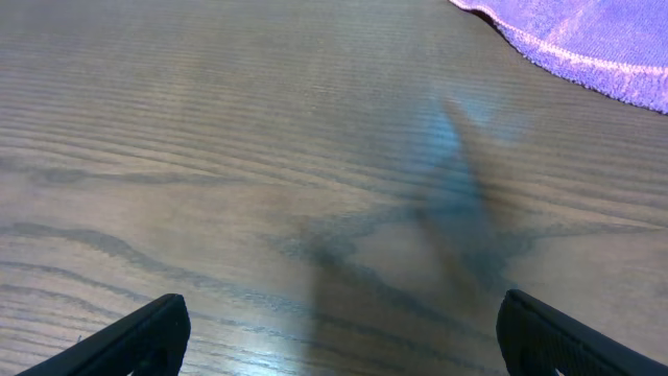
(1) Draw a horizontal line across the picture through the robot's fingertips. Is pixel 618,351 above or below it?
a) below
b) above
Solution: a)
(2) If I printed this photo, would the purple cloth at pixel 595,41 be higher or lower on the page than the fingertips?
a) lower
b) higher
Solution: b)
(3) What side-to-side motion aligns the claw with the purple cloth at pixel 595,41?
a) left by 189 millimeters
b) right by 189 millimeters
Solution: b)
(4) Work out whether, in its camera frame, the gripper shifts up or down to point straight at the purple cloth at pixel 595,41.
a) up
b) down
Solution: a)
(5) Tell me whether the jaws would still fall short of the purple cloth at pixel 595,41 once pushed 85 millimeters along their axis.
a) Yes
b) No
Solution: a)
